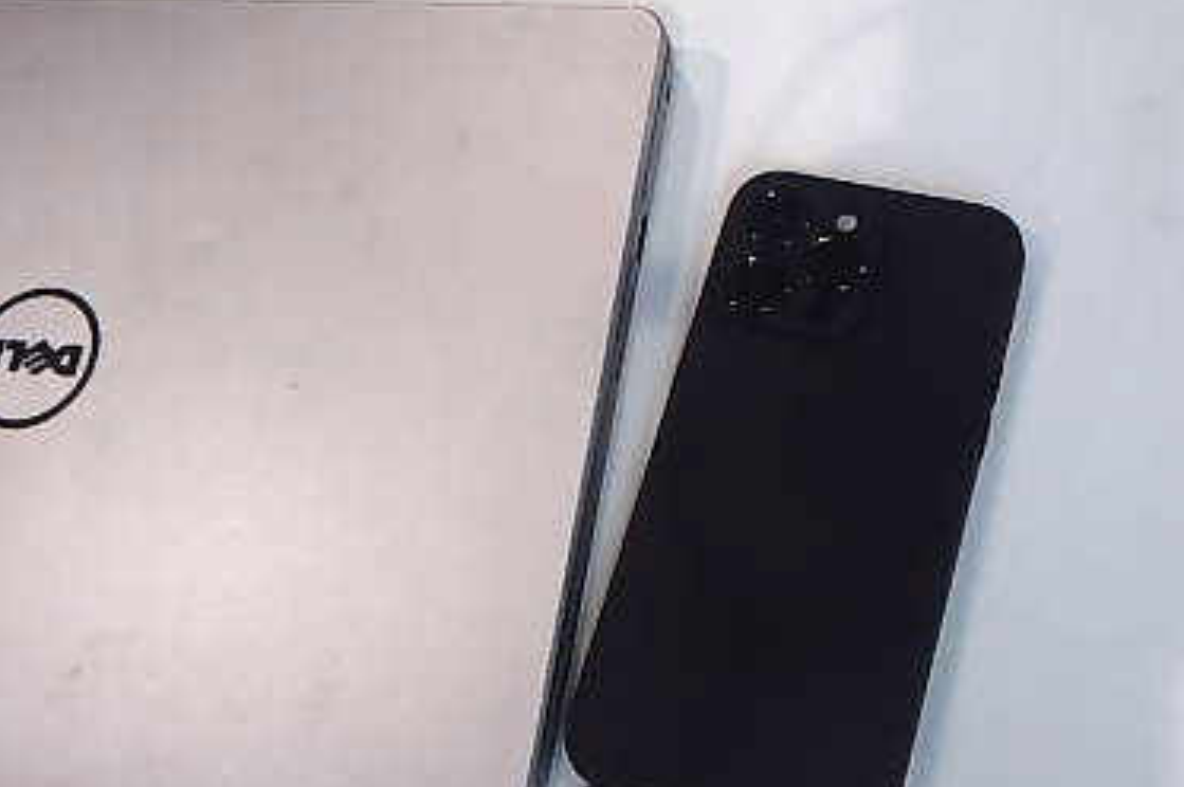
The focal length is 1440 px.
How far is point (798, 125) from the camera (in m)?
0.405
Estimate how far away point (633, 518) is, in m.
0.356
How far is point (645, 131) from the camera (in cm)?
39.1
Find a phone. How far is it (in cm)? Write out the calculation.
Pixel: (804, 499)
Opposite edges: (644, 469), (959, 545)
Span in pixels = √((959 - 644)² + (545 - 469)²) = 324 px
True span ≈ 8.0 cm
Depth = focal length · true span / span in pixels = 1440 · 8.0 / 324 = 35.6 cm
